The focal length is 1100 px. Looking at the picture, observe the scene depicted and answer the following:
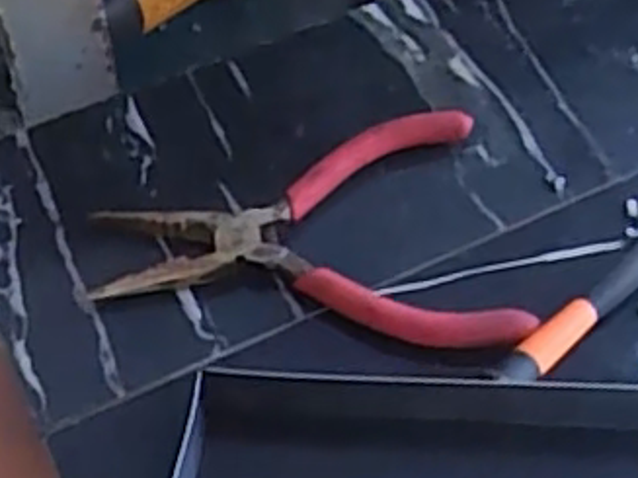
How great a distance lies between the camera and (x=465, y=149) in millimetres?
423

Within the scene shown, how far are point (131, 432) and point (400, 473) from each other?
3.48 inches

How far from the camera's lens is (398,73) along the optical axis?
442 millimetres

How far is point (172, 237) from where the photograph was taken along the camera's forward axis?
1.284 ft

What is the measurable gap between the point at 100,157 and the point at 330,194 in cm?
9.0

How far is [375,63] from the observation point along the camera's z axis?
447 millimetres

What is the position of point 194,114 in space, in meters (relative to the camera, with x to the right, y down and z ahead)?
(-0.049, -0.049, 0.435)

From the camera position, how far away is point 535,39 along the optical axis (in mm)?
459

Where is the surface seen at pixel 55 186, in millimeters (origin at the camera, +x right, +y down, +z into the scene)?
(-98, -20, 409)

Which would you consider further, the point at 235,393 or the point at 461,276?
the point at 461,276

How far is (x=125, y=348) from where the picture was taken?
0.371 m

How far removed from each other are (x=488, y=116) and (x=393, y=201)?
58 mm

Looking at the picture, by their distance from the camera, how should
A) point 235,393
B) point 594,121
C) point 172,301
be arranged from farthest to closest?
point 594,121 > point 172,301 > point 235,393

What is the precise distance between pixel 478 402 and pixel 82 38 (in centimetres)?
29.9

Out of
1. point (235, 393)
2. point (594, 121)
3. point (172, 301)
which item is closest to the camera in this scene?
point (235, 393)

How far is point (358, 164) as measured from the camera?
0.411 m

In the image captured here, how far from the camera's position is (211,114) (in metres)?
0.433

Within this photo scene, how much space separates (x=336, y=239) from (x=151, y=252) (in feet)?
0.218

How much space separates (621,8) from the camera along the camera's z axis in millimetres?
474

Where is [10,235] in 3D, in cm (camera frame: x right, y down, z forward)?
(-11.0, -0.1, 39.4)

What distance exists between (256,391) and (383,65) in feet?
0.533
